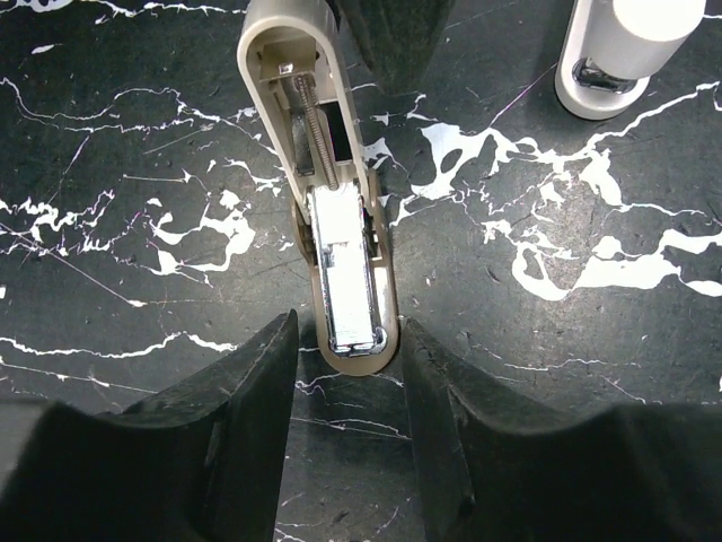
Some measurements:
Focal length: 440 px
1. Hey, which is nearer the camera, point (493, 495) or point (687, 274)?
Point (493, 495).
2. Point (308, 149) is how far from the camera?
About 12.6 cm.
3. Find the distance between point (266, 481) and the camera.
About 9.5 cm.
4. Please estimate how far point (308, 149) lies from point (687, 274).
About 12.6 cm.
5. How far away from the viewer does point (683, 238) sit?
About 14.1 cm.
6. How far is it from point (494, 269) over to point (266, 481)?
About 9.8 cm.
